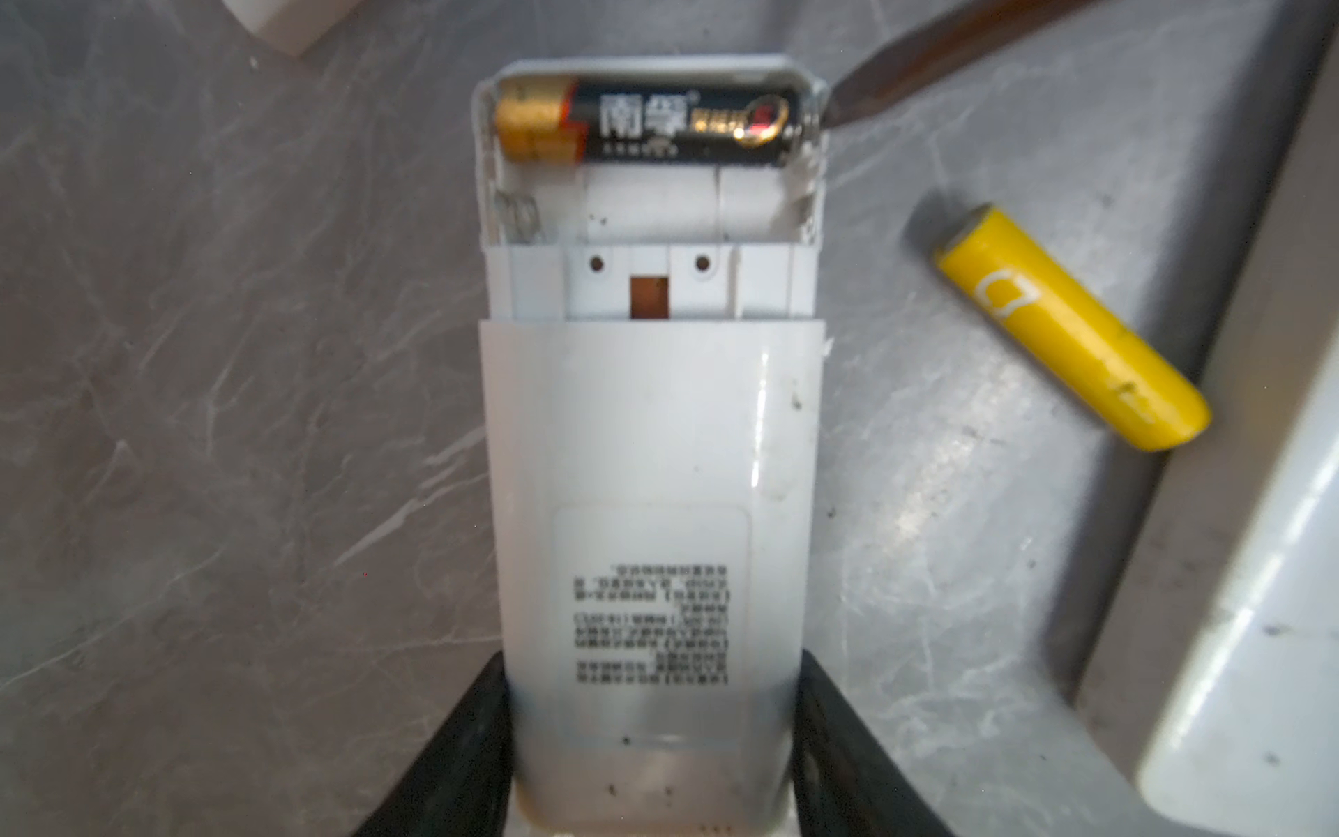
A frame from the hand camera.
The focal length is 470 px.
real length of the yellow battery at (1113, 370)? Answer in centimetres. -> 4.3 centimetres
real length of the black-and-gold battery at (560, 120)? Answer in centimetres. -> 4.4 centimetres
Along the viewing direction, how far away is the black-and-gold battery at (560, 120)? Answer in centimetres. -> 6.7 centimetres
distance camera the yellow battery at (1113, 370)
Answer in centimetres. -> 6.7 centimetres
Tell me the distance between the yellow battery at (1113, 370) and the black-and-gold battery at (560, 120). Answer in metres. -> 0.086 metres
